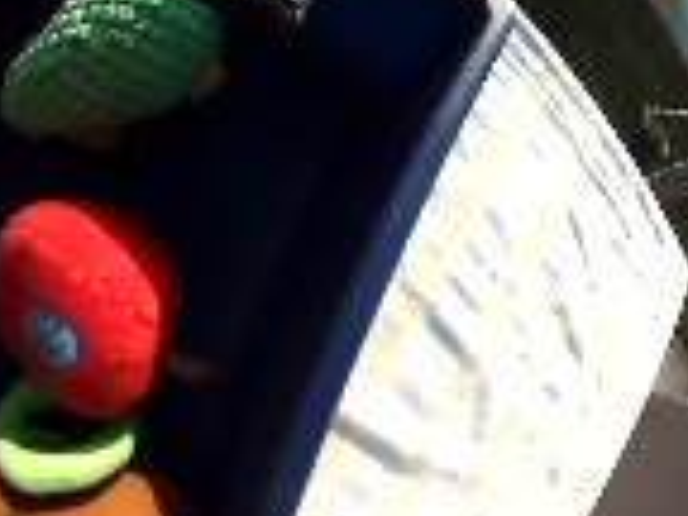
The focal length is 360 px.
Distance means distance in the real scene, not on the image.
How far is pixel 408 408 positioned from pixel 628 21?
205.5 cm

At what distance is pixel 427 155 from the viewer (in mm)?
112

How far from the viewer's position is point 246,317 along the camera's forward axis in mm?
186

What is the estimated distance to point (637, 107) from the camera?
1.234 m

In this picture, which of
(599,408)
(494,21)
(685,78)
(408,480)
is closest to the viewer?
(494,21)

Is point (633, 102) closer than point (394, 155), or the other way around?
point (394, 155)

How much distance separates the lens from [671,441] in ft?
3.405

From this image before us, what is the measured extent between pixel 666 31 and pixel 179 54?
2.473 metres

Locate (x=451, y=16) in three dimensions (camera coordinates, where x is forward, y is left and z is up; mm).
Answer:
(129, -37, 101)

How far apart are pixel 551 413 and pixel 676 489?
162.1cm

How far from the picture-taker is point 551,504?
261 mm

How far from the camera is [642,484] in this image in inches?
41.09

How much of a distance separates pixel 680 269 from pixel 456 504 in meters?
0.385

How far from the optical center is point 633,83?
122.5 centimetres

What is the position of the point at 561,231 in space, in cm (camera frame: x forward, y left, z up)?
(24.8, -16.8, 2.5)

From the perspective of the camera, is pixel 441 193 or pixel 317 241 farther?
pixel 441 193

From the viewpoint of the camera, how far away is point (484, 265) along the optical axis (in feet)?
0.752

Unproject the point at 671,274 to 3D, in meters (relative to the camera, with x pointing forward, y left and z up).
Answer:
(0.302, -0.374, -0.008)

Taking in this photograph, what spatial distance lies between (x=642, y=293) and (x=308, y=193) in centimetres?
34.3

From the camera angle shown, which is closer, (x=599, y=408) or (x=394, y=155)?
(x=394, y=155)

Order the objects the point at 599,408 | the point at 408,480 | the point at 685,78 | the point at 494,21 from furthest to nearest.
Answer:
1. the point at 685,78
2. the point at 599,408
3. the point at 408,480
4. the point at 494,21

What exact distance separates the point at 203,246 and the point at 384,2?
137mm

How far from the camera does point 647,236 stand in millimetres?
284
